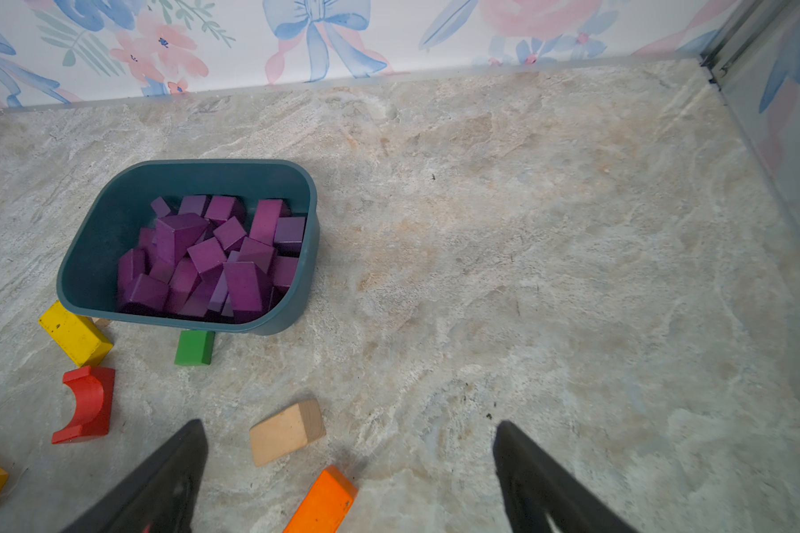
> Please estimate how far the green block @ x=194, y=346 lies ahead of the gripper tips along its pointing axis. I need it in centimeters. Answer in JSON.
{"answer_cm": 17.0}
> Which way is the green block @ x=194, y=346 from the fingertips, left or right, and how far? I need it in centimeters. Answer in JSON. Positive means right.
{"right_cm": -16.2}
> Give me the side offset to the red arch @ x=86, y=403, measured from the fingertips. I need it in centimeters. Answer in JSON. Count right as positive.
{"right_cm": -26.6}
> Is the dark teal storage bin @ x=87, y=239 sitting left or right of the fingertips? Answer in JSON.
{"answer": "left"}
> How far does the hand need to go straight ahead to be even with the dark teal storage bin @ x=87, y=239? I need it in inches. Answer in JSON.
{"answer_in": 8.8}
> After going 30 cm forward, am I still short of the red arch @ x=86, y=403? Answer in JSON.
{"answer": false}
